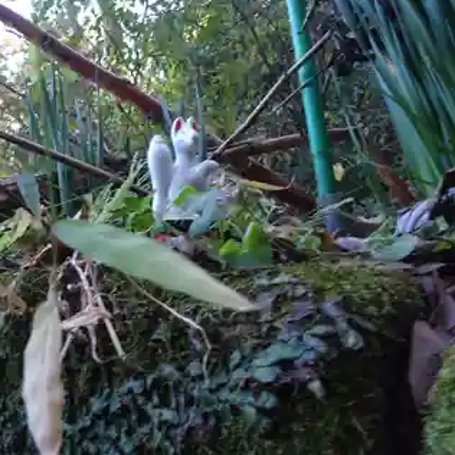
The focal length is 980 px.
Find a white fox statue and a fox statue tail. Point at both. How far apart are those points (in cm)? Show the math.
White fox statue: at (179, 172), depth ≈ 91.7 cm
Fox statue tail: at (160, 174), depth ≈ 91.3 cm
Difference across the image ≈ 1.8 cm
Depth difference = 91.7 - 91.3 = 0.4 cm
Distance = sqrt(difference across the image^2 + depth difference^2) = sqrt(1.8^2 + 0.4^2) = 1.8 cm
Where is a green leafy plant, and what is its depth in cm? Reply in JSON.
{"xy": [147, 261], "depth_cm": 57.8}
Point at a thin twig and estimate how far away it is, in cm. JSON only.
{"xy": [62, 159], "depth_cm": 99.3}
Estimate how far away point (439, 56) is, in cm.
93.2
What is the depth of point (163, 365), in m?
0.756
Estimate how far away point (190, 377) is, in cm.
73.4
